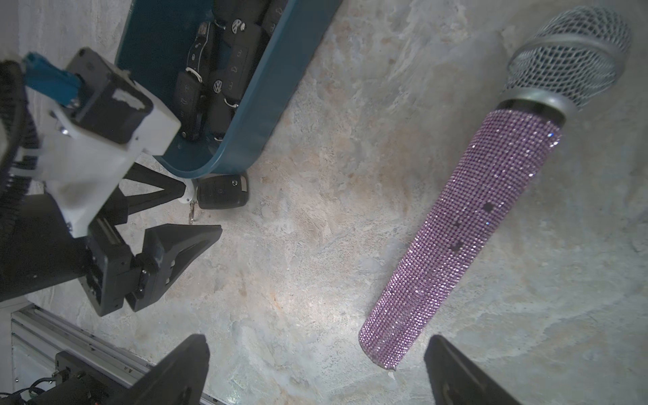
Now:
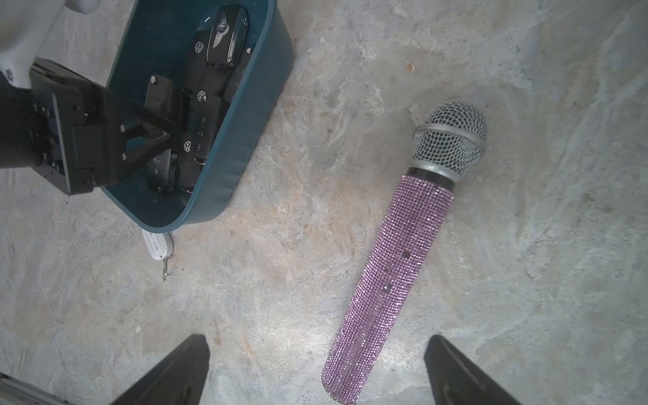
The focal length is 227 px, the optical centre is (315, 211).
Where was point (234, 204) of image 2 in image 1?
[269, 147]
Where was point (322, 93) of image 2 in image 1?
[387, 13]
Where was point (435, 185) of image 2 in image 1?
[543, 120]
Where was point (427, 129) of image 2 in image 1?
[544, 43]
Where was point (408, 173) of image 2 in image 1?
[501, 107]
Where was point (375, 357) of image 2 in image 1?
[426, 323]
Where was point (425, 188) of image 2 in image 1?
[527, 124]
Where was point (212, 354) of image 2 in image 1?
[237, 305]
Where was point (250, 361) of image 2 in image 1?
[276, 316]
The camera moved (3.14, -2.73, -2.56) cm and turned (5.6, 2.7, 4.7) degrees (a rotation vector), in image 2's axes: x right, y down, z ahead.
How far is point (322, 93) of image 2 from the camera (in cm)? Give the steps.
In image 1: (387, 13)
Lens distortion: small, but non-square pixels can throw off triangulation
Depth by eye ≈ 23.7 cm
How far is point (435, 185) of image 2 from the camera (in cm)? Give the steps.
In image 1: (543, 120)
Lens distortion: small
With the camera's turn undone = (543, 120) rotated by (-5.6, -2.7, -4.7) degrees = (508, 132)
Disparity in x = 508 − 435 = 73 px
Pixels from centre = 508 − 315 = 193 px
Depth = (focal length × move right − pixels from centre × move ahead) ÷ disparity = (227 × 3.14 − 193 × (-2.56)) ÷ 73 = (712.78 − (-494.08)) ÷ 73 = 1206.86 ÷ 73 = 16.5 cm
